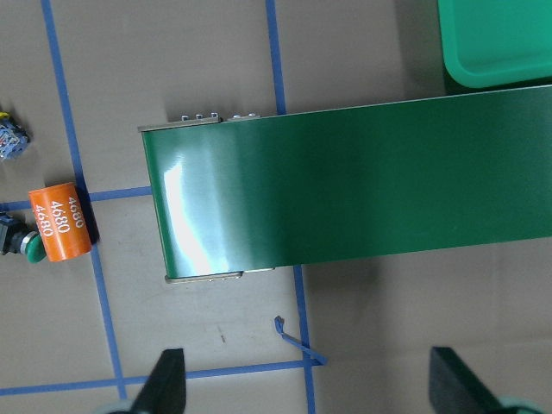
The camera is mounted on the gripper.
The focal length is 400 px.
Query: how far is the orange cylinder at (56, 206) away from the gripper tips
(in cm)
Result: Roughly 36.6 centimeters
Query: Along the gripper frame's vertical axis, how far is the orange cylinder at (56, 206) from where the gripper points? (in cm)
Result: Up 3.2 centimeters
